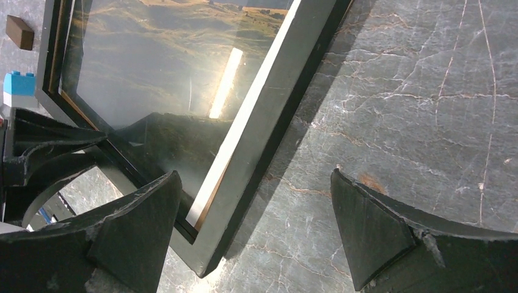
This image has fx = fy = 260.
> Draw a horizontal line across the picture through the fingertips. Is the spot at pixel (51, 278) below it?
yes
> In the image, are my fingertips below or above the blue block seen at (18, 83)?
below
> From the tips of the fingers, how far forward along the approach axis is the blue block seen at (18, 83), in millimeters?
236
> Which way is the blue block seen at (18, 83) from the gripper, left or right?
left
